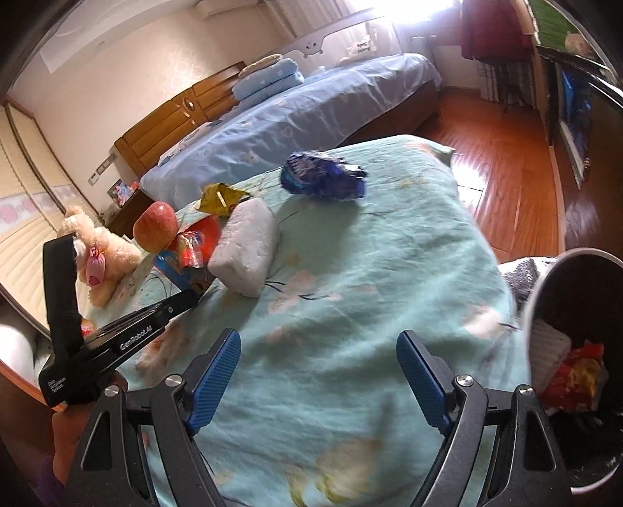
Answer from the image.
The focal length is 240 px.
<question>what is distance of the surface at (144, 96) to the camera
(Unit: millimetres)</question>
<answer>Looks like 1515 millimetres.</answer>
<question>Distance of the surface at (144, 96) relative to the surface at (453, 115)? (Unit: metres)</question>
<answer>Straight line: 2.895 metres.</answer>
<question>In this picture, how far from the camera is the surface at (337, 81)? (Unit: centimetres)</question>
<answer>The depth is 74.1 centimetres.</answer>
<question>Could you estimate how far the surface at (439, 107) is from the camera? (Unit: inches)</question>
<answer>51.9 inches.</answer>
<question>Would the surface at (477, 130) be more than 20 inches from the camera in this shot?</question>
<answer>yes</answer>
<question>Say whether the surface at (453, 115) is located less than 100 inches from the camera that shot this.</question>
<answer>yes</answer>
